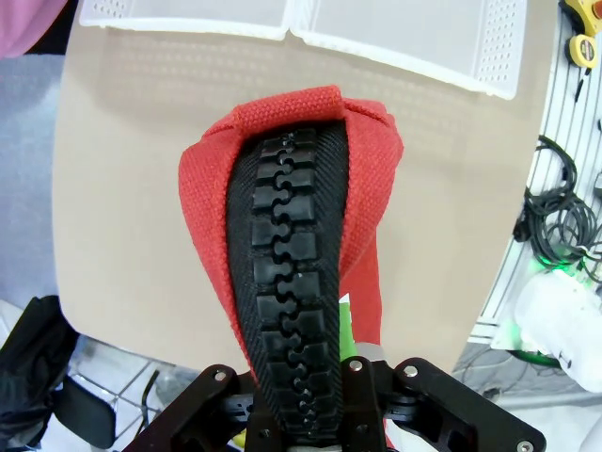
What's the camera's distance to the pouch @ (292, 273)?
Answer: 2.7 in
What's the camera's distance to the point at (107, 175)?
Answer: 14.3 in
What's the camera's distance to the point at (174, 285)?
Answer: 16.0 in
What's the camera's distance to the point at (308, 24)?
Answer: 11.4 in
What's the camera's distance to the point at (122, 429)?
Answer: 68.0 in
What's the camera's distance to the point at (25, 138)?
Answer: 48.5 in
